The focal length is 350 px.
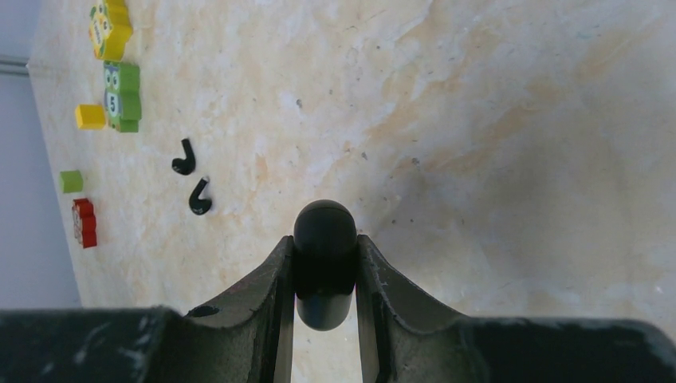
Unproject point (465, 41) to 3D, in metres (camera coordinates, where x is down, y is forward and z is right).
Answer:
(-0.062, 0.139, 0.052)

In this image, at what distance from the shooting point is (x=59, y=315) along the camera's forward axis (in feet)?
0.110

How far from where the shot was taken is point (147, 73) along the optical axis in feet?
1.108

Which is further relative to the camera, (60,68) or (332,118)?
(60,68)

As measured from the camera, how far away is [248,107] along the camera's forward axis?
239mm

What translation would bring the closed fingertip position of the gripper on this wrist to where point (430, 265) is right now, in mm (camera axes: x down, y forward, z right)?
(13, 15, 48)

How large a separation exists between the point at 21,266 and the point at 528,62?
0.901 m

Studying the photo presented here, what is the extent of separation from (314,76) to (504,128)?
0.107 meters

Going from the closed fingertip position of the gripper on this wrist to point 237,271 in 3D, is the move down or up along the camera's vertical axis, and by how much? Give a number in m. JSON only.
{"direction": "down", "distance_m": 0.042}

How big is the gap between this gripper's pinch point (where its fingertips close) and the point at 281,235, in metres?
0.092

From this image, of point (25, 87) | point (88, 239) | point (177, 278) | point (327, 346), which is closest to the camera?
point (327, 346)

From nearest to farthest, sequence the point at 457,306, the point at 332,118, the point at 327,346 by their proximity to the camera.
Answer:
the point at 457,306 → the point at 332,118 → the point at 327,346

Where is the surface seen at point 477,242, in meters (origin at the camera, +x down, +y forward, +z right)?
(0.021, 0.148, 0.060)

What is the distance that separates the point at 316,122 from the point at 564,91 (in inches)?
4.77

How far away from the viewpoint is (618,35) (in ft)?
0.357

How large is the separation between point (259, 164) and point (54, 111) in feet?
1.977

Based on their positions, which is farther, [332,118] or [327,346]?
[327,346]

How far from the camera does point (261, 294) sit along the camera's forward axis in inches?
3.30

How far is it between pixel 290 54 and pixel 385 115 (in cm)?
7.8

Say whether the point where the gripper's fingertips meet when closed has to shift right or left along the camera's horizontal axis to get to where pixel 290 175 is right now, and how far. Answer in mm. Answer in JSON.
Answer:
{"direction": "left", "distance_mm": 26}

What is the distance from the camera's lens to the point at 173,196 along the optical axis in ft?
1.104

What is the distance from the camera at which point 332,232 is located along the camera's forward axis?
12.2cm

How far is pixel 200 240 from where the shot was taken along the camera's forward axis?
31.2 cm

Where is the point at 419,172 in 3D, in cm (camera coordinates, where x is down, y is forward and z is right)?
(-1.0, 16.1, 3.8)

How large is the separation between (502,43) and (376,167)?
0.076 m

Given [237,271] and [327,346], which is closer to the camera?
[327,346]

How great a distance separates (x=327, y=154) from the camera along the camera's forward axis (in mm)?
197
